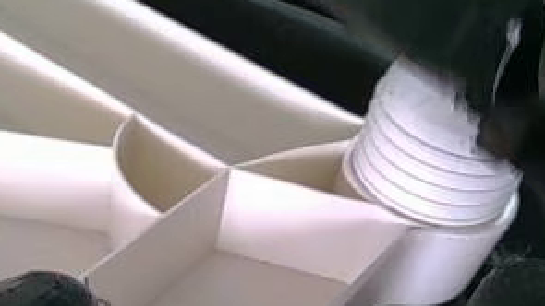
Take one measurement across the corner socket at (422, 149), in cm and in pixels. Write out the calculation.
True span: about 5.4 cm
Endpoints: (364, 118), (512, 199)
Apparent span = sqrt((512 - 364)^2 + (199 - 118)^2) = 169 px
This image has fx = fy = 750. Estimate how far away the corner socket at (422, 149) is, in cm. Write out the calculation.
Depth = focal length * true span / apparent span = 750 * 5.4 / 169 = 24.0 cm
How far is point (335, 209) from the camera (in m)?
0.24
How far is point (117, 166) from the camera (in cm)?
23.7
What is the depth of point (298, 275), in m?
0.25
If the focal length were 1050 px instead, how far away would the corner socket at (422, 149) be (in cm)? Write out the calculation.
Depth = focal length * true span / apparent span = 1050 * 5.4 / 169 = 33.6 cm
